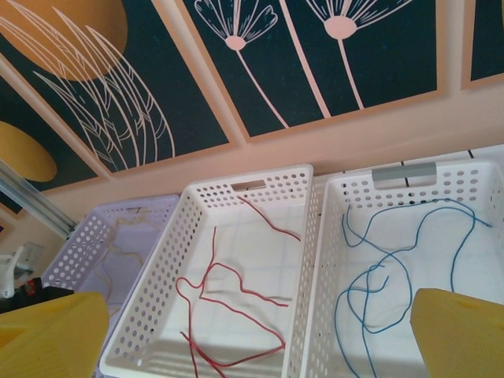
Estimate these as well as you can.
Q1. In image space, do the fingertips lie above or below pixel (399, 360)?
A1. Above.

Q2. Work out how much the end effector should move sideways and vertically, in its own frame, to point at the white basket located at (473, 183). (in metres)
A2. Right by 0.28 m / down by 0.09 m.

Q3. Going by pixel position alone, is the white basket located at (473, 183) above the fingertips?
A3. Yes.

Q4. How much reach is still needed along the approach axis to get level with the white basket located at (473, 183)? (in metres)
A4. 0.29 m.

